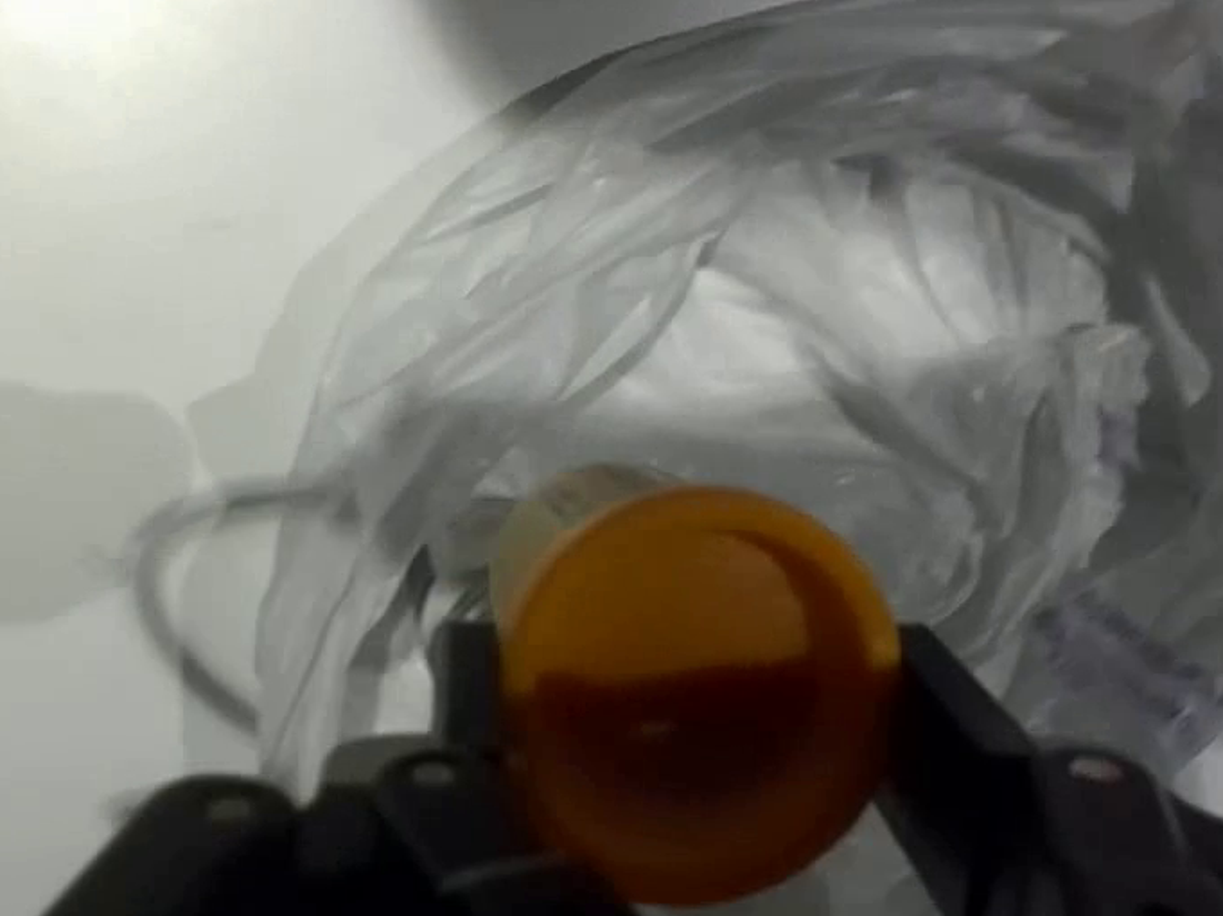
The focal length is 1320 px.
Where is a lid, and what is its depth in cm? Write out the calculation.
Position in the image: (701, 629)
Edges: (695, 488), (706, 901)
Size in the image = √((706 - 695)² + (901 - 488)²) = 413 px
Actual size ≈ 4.9 cm
Distance from the camera = focal length × actual size / size in the image = 1320 × 4.9 / 413 = 15.7 cm
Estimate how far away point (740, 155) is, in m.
0.317
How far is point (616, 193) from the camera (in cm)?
31.6
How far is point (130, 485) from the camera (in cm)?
37.6
